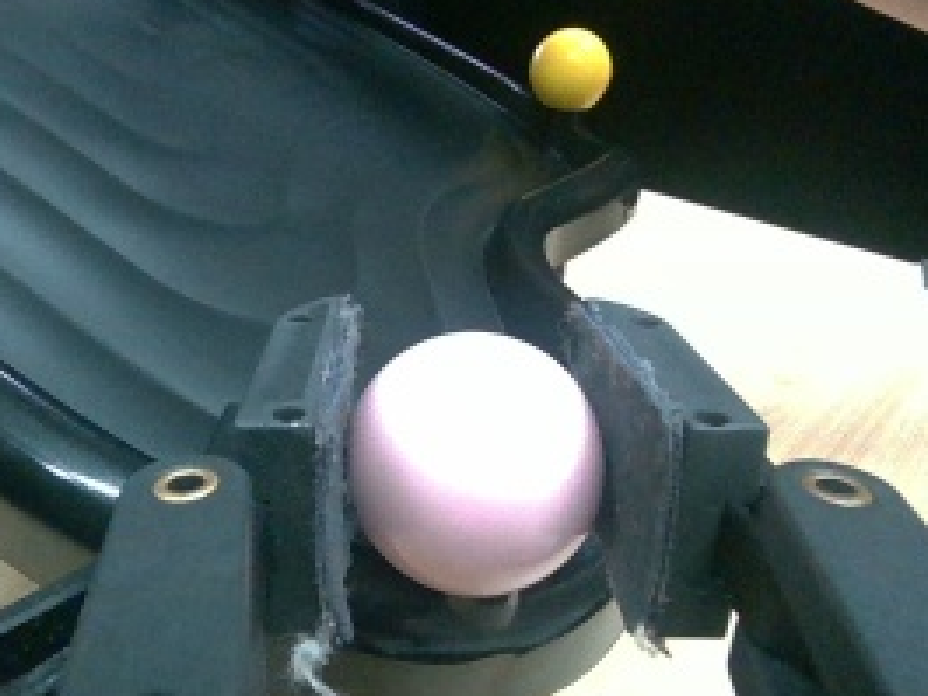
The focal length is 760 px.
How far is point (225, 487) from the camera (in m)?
0.072
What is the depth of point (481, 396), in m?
0.092
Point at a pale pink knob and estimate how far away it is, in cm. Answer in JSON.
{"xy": [478, 459], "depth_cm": 8.7}
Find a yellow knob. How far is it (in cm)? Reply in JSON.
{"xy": [569, 68], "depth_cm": 29.5}
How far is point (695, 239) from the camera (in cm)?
48.5
